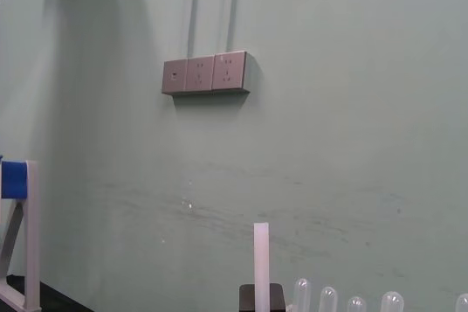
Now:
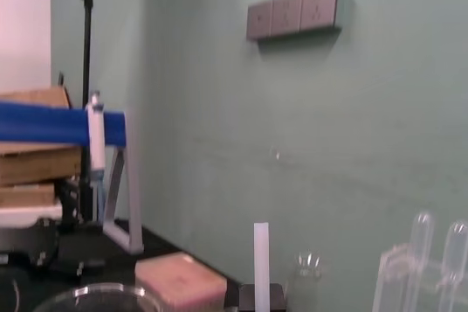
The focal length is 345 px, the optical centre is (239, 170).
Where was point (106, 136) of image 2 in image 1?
[4, 189]
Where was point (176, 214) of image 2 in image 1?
[82, 267]
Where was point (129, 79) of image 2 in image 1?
[35, 121]
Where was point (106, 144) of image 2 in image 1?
[3, 198]
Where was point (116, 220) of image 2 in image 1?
[9, 277]
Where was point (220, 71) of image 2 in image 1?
[135, 121]
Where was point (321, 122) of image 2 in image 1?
[231, 176]
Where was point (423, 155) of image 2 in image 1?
[320, 208]
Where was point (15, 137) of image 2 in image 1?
out of view
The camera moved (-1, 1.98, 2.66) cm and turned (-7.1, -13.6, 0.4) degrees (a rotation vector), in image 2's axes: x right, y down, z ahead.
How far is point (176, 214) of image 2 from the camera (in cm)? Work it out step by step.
Same point in image 1: (82, 267)
Lens distortion: small
Without the rotation = (82, 267) rotated by (7.1, 13.6, -0.4) degrees = (176, 218)
Disparity in y = 218 - 214 = 4 px, too small to triangulate
Depth by eye ≈ 124.9 cm
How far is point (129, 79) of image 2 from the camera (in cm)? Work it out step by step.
Same point in image 1: (35, 121)
Lens distortion: small
Without the rotation = (35, 121) rotated by (7.1, 13.6, -0.4) degrees = (130, 85)
Disparity in y = 85 - 79 = 6 px, too small to triangulate
Depth by eye ≈ 150.8 cm
